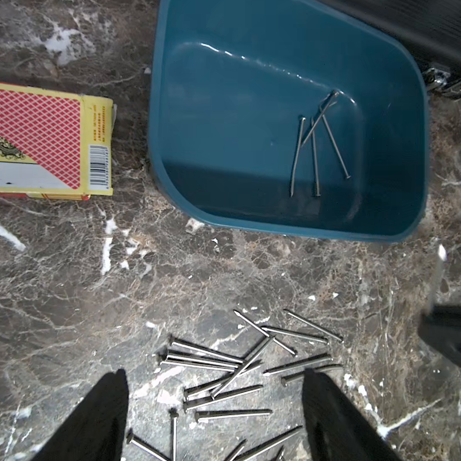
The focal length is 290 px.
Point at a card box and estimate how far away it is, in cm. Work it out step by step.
Location: (9, 135)
Edges: (9, 194), (12, 85)
Size in pixels = sqrt((12 - 9)^2 + (194 - 85)^2) = 109 px
Actual size ≈ 6.5 cm
Distance = focal length * actual size / size in pixels = 290 * 6.5 / 109 = 17.3 cm
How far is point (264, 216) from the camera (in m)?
0.260
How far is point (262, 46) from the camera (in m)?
0.253
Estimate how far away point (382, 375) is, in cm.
31.1
